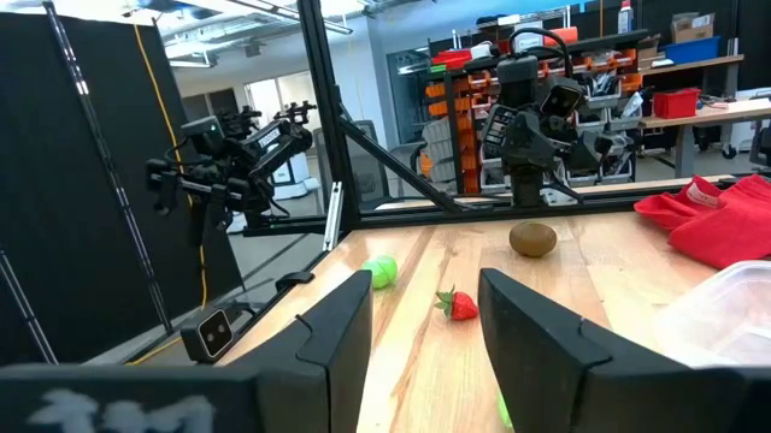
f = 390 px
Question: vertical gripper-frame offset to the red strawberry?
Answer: I'd say 189 mm down.

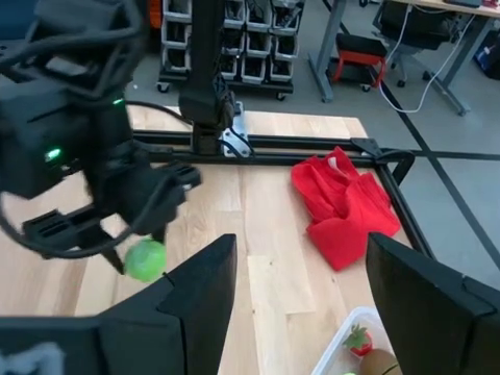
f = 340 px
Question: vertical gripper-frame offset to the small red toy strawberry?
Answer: I'd say 289 mm down.

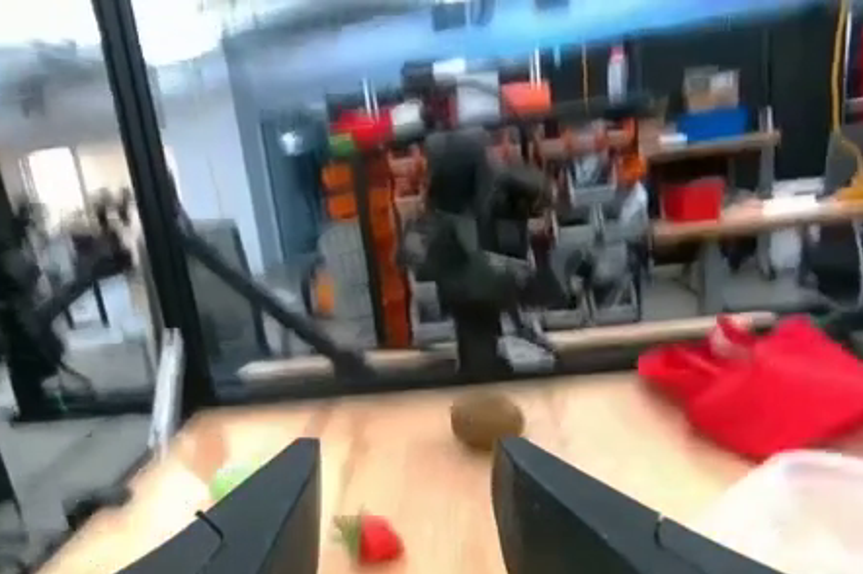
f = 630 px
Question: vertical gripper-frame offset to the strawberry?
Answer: I'd say 216 mm down.

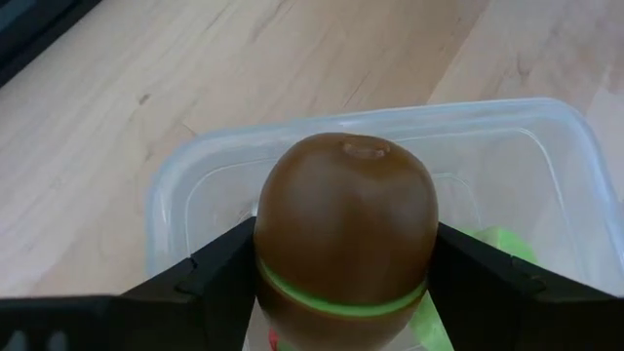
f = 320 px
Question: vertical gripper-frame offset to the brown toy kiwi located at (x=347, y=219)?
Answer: I'd say 20 mm up.

